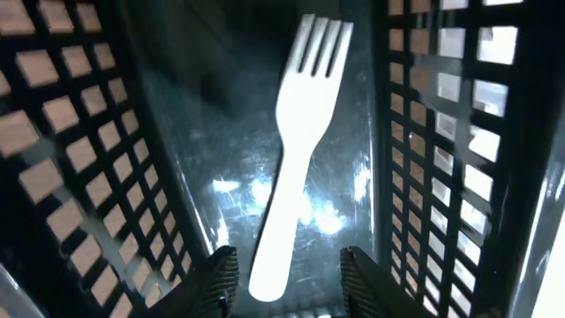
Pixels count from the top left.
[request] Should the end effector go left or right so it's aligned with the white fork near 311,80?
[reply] right
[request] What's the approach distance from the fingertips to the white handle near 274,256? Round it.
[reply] around 5 centimeters
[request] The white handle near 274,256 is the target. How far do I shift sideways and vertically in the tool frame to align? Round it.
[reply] 1 centimeter to the left, then 5 centimeters down
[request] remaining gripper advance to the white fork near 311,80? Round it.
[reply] around 6 centimeters
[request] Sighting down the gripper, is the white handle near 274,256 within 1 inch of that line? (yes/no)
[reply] no
